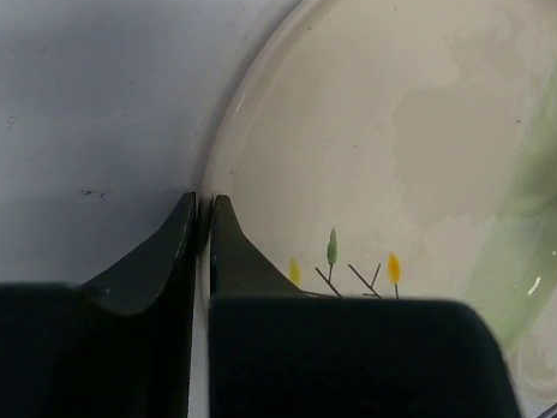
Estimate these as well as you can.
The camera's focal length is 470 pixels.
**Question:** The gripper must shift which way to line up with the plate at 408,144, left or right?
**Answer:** right

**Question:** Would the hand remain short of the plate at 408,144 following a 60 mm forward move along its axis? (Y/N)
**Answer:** N

